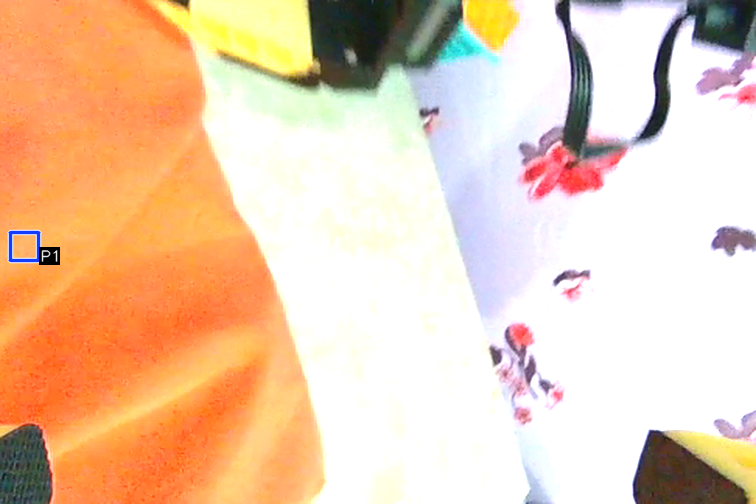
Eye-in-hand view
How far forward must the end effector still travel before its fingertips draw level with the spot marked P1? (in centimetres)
Approx. 7.6cm.
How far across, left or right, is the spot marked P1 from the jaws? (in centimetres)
Left 8.9cm.
